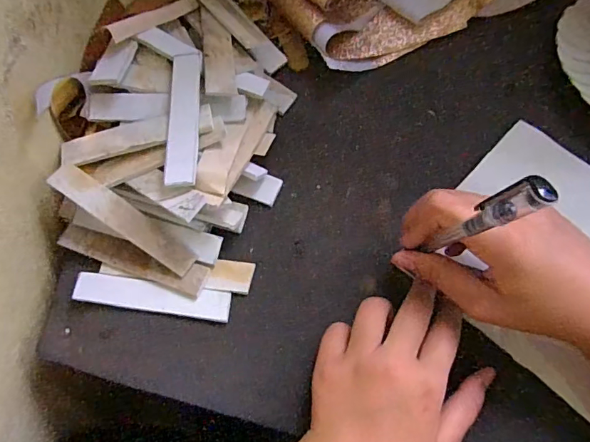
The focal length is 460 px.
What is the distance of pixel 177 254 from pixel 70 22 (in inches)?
6.60

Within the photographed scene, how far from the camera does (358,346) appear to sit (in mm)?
273

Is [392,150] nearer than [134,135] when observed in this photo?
No

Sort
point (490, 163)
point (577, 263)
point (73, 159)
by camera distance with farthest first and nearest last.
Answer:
1. point (490, 163)
2. point (73, 159)
3. point (577, 263)

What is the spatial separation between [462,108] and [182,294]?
255mm

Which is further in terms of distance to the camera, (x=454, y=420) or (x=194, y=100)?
(x=194, y=100)

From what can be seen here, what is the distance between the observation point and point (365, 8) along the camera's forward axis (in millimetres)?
379

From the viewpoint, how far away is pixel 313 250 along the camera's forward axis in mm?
334

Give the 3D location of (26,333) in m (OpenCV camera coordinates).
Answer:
(-0.191, 0.080, 0.330)

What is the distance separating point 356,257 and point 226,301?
97 millimetres

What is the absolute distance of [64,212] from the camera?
33.8 cm

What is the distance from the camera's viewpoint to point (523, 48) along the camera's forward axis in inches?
14.15

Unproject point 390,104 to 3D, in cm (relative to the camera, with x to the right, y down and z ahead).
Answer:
(7.6, -9.3, 36.9)

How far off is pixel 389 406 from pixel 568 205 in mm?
199

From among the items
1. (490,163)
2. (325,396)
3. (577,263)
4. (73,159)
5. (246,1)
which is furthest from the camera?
(246,1)

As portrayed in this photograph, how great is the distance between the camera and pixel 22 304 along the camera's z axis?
318mm

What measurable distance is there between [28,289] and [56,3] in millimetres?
189

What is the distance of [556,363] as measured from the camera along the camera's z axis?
0.290 metres

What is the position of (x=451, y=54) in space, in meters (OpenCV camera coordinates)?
(0.127, -0.135, 0.376)

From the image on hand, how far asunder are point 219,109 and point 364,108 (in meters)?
0.114

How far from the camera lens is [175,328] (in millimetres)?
310

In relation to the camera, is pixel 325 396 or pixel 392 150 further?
pixel 392 150

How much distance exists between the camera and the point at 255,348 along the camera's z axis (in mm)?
307
